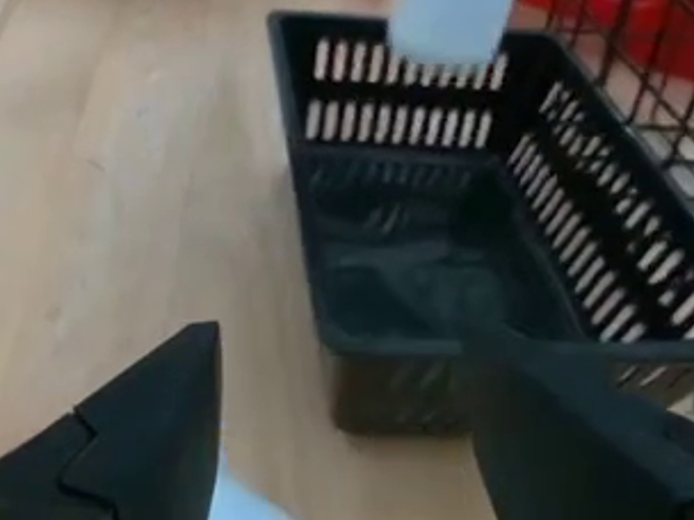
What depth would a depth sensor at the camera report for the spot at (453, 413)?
194 millimeters

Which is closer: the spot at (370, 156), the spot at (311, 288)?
The spot at (311, 288)

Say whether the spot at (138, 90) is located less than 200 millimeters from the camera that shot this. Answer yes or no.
No

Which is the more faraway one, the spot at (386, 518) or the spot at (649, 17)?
The spot at (649, 17)

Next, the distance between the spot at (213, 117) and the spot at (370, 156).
68 millimeters

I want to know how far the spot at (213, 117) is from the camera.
305 millimeters

